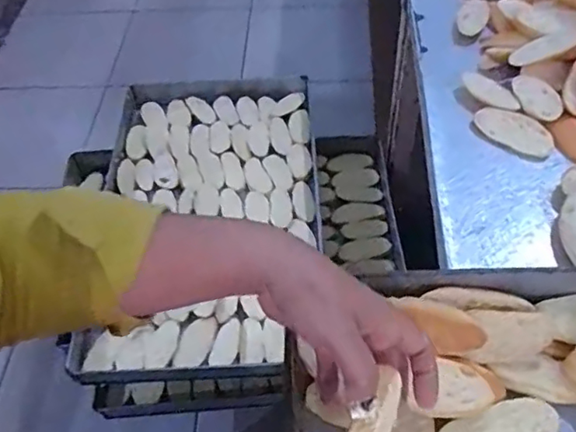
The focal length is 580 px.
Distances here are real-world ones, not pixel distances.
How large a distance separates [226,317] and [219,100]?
0.50m

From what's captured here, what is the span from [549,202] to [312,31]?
5.560 ft

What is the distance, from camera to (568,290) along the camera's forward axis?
468 mm

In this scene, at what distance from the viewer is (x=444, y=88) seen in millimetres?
706

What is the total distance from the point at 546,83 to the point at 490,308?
1.106 ft

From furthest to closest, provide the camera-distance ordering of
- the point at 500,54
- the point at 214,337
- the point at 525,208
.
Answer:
the point at 214,337
the point at 500,54
the point at 525,208

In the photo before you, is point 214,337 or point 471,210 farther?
point 214,337

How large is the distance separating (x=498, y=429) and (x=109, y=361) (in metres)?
0.57

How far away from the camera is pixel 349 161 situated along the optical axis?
1.15m

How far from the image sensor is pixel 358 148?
1.15 metres

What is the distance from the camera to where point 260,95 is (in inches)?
46.25

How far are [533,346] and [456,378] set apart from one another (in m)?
0.07

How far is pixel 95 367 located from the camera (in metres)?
0.81

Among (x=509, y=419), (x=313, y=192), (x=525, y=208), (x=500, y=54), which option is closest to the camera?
(x=509, y=419)

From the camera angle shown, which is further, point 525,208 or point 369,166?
point 369,166

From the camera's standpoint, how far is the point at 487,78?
27.75 inches

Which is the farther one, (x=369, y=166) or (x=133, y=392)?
(x=369, y=166)

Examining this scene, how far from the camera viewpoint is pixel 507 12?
741 millimetres

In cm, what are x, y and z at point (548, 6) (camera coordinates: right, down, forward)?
(32.8, -26.4, 73.0)

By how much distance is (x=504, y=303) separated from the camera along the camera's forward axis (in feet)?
1.52

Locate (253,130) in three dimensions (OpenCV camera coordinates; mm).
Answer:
(-66, -167, 1128)

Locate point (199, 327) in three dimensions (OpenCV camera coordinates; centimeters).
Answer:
(-13.2, 16.6, 86.6)

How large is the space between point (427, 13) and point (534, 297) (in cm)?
48.3
